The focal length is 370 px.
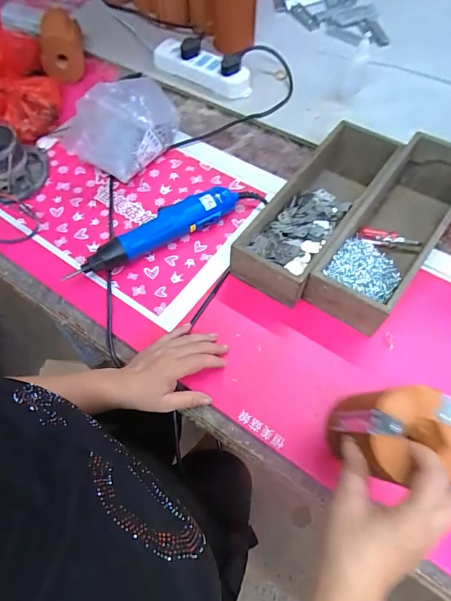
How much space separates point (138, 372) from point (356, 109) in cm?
64.2

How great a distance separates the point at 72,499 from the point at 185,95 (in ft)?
2.435

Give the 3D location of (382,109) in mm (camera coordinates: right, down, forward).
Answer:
(283, -342, 765)

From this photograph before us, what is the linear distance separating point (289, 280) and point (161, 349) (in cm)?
17.6

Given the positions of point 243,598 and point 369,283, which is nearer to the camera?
point 369,283

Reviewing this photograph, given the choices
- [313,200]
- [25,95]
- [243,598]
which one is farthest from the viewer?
[243,598]

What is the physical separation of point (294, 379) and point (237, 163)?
1.264 ft

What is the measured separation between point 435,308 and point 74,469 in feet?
1.560

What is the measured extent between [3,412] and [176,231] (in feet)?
1.226

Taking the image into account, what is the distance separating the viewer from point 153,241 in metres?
0.530

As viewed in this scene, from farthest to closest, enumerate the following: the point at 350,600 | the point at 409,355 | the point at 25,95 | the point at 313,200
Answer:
the point at 25,95 → the point at 313,200 → the point at 409,355 → the point at 350,600

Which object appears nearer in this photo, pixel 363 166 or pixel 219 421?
pixel 219 421

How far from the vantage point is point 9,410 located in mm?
226

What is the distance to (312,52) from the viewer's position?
794 millimetres

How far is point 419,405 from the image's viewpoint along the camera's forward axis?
291mm

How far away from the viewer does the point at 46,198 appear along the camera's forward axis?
1.989ft

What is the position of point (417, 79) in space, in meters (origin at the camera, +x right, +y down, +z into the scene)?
(0.339, -0.387, 0.762)

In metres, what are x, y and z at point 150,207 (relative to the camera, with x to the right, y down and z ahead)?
(-0.123, -0.143, 0.602)

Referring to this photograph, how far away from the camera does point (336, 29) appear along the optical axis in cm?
84.7

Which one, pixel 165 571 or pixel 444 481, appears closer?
pixel 165 571

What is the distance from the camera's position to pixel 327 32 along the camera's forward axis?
33.17 inches

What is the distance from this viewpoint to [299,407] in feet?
1.428

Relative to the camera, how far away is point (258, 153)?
2.217ft
